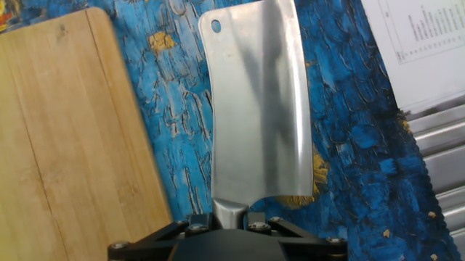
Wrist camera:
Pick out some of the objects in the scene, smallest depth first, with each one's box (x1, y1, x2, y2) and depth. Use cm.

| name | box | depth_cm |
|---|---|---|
| wooden cutting board | [0, 8, 171, 261] | 29.6 |
| white printed paper | [362, 0, 465, 113] | 33.1 |

